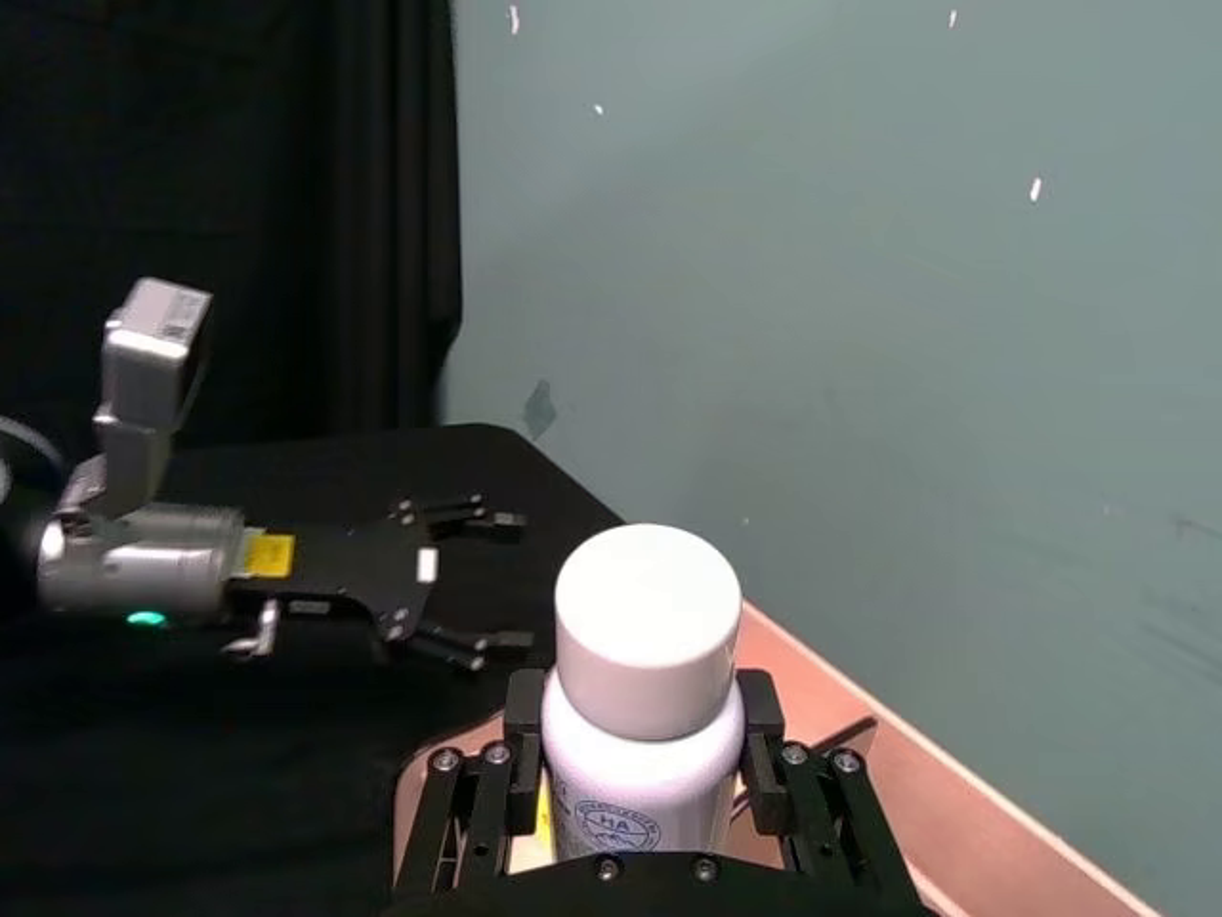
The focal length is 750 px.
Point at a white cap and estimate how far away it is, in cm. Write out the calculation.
Pixel: (646, 593)
Opposite edges: (649, 526), (649, 738)
Apparent span = 738 − 526 = 212 px
Real span ≈ 3.8 cm
Depth = focal length × real span ÷ apparent span = 750 × 3.8 ÷ 212 = 13.4 cm
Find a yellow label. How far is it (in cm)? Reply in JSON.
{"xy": [270, 553], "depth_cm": 37.0}
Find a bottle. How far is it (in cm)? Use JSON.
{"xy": [642, 702], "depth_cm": 12.7}
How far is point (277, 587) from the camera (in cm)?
35.9
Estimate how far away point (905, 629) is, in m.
0.513
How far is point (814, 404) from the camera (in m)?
0.553
